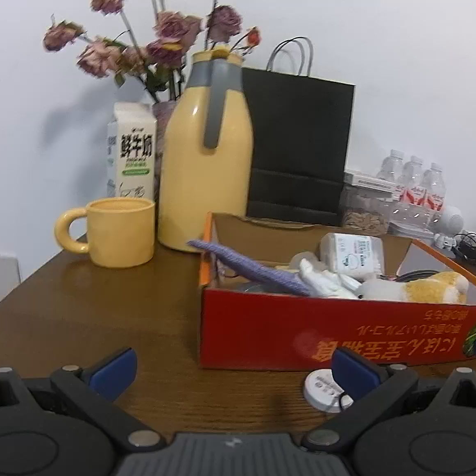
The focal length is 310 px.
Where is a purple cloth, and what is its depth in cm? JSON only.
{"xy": [248, 268], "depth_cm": 21.1}
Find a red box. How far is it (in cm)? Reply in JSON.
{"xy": [246, 329], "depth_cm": 21.1}
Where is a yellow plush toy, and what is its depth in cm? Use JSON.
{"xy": [444, 287], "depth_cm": 24.1}
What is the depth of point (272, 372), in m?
0.233
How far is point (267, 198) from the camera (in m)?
0.572
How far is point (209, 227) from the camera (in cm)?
33.3
